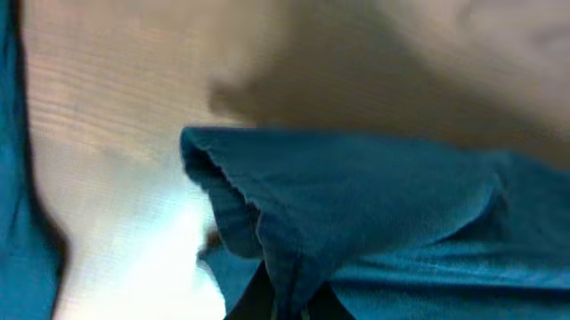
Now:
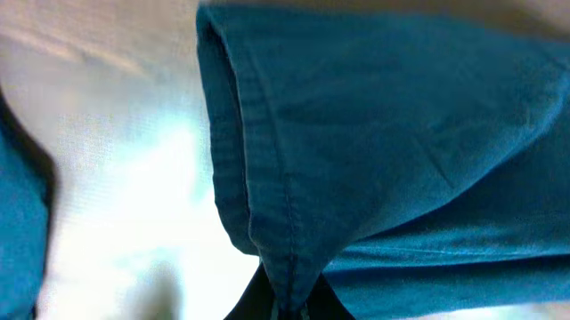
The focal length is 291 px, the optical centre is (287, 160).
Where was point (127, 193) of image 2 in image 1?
[132, 262]
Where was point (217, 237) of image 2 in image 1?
[214, 305]
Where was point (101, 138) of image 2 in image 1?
[113, 211]
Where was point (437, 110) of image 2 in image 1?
[407, 177]
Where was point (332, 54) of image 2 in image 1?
[310, 134]
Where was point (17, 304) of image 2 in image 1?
out of view
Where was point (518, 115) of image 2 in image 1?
[482, 178]
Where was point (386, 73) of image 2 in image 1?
[358, 147]
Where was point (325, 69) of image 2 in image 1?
[305, 147]
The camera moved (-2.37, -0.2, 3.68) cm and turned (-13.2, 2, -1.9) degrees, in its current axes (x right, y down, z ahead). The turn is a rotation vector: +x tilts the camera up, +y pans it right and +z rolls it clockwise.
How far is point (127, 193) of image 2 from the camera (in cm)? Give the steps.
Match in image 1: (132, 262)
Lens distortion: small
Without the rotation = (132, 262) rotated by (13.2, -2, 1.9) degrees = (125, 187)
Parallax in y = 187 - 193 = -6 px, too small to triangulate
Estimated depth ~ 30.4 cm
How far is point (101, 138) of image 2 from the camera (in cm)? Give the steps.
Match in image 1: (113, 211)
Lens distortion: small
Without the rotation = (113, 211) rotated by (13.2, -2, 1.9) degrees = (100, 138)
Parallax in x = 100 - 101 = -1 px, too small to triangulate
Estimated depth ~ 27.9 cm
